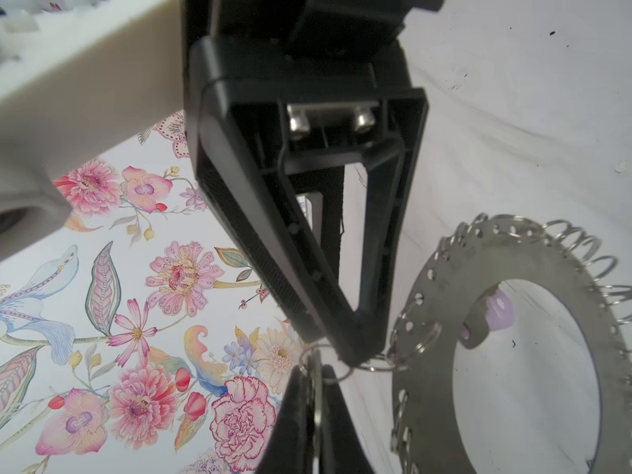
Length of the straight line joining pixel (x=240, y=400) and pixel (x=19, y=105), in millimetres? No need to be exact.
608 millimeters.
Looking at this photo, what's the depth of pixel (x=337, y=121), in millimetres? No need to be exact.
76 millimeters.
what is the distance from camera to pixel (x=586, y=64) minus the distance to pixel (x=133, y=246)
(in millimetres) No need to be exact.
-292 millimeters.
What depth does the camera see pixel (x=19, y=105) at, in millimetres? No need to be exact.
62 millimeters.
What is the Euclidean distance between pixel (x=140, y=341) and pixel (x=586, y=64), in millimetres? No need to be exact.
720 millimeters.
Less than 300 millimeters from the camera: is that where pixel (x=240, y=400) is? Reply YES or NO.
NO.
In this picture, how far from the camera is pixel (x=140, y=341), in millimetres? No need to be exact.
503 millimeters.
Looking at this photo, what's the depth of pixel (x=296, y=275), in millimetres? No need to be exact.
74 millimeters.
